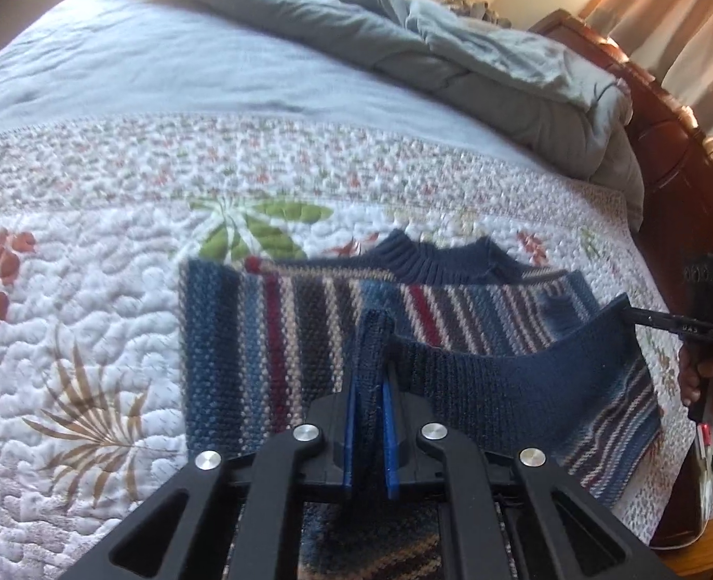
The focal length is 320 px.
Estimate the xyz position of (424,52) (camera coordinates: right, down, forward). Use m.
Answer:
(0.142, -0.513, 0.538)

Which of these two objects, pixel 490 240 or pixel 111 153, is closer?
pixel 111 153

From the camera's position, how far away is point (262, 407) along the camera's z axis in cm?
15.3

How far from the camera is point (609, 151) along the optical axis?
634mm

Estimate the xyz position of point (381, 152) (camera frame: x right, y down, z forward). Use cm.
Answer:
(3.2, -17.8, 38.6)

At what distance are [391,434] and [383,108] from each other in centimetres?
53.2

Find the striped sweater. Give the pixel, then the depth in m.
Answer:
(274, 346), 0.173 m

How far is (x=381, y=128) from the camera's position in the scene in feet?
1.419

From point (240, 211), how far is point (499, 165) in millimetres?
469

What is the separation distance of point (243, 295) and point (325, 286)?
5.3 cm

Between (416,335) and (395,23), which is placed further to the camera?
(395,23)

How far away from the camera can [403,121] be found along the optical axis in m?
0.479

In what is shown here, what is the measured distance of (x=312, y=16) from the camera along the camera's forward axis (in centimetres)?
49.6

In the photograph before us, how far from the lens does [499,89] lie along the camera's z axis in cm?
56.3

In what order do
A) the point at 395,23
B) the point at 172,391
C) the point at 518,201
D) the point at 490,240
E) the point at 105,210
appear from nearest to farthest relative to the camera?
the point at 172,391, the point at 105,210, the point at 490,240, the point at 518,201, the point at 395,23

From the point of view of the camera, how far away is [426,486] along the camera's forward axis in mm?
60

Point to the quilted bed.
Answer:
(83, 329)

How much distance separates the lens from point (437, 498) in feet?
0.201

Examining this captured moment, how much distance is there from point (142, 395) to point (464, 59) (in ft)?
2.528
